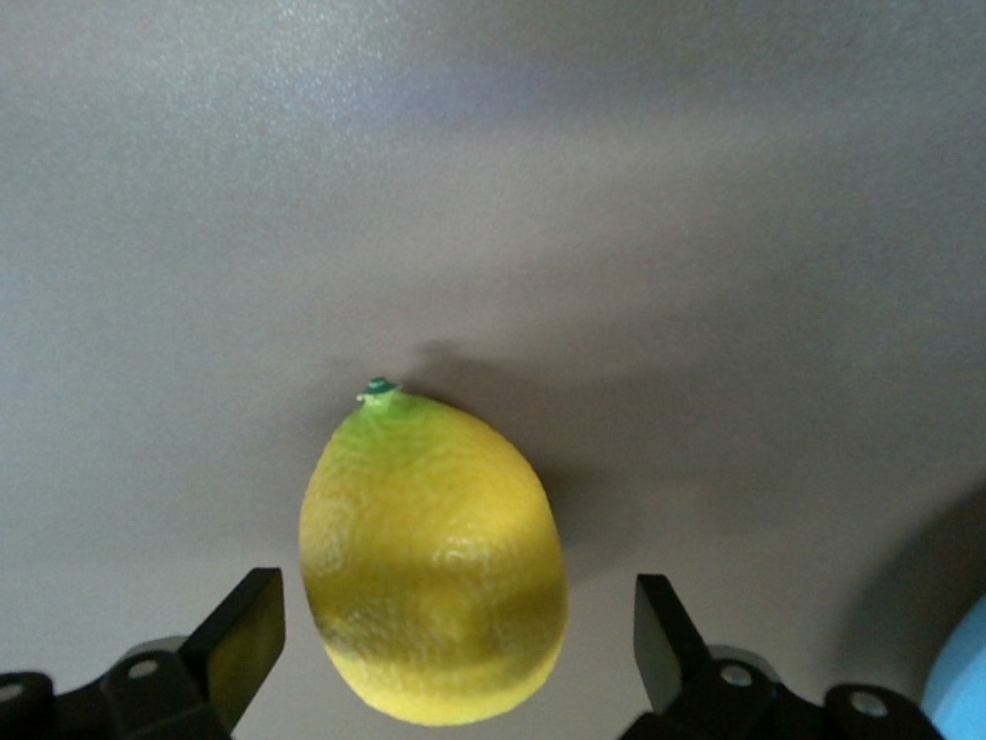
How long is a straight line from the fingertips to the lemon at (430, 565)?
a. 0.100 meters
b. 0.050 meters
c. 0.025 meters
b
